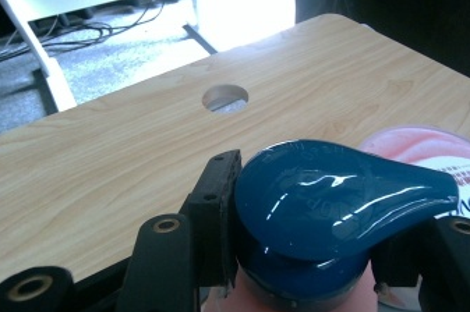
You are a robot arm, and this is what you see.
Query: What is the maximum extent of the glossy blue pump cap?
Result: 56 millimeters
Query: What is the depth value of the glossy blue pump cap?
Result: 75 millimeters
